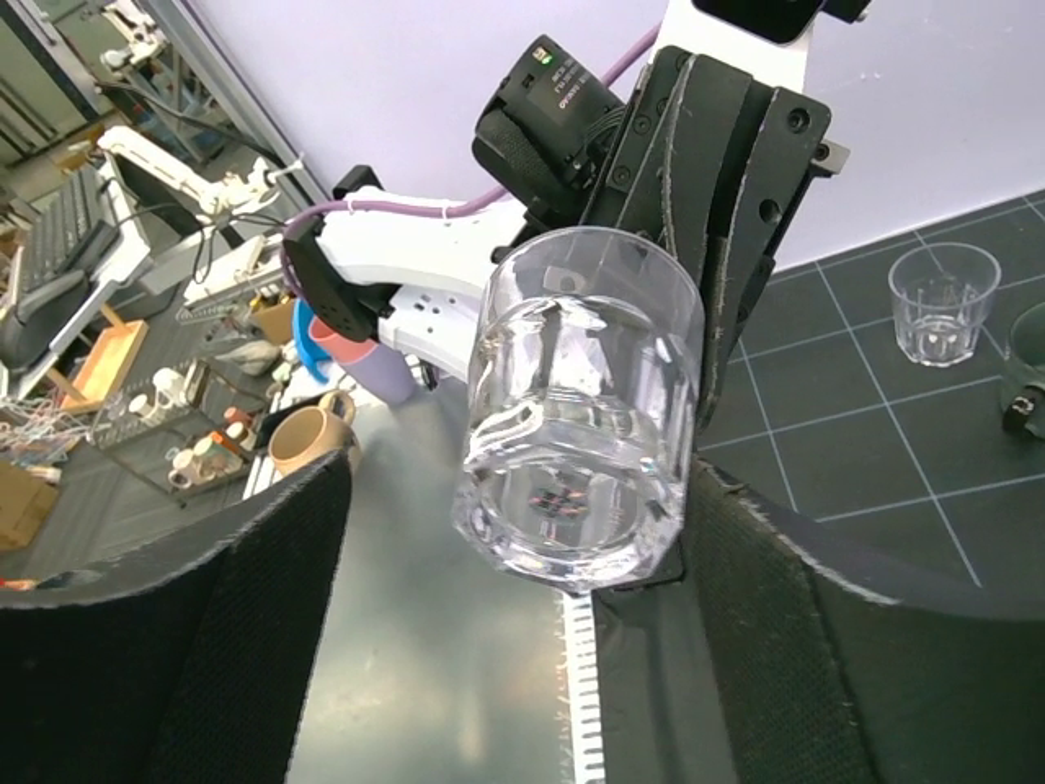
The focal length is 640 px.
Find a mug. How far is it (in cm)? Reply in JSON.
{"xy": [314, 432], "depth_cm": 80.6}
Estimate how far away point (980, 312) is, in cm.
57.0
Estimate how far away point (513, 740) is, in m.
0.545
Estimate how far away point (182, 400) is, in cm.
202.0
